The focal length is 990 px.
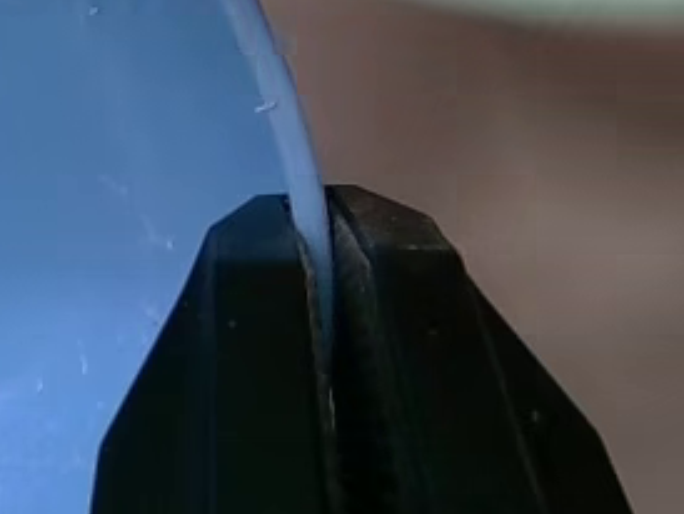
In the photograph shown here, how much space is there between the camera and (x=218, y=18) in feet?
0.337

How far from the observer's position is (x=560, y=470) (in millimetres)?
68

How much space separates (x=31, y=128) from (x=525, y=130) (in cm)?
6.4

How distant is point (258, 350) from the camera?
0.070m

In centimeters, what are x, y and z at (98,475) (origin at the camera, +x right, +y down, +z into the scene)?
(-1.6, 1.4, 6.6)

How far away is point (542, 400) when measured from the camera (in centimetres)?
7.1

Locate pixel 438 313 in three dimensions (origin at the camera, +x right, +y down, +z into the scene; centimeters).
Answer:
(0.7, 0.4, 7.4)

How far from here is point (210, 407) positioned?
66 mm

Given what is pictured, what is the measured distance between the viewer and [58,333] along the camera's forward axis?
133 mm

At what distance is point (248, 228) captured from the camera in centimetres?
8.2

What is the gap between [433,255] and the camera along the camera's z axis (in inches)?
3.11

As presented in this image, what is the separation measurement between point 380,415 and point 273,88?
1.21 inches

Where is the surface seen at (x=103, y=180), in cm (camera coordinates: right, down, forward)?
(-3.0, -1.0, 12.3)

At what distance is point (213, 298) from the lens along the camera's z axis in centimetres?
7.4
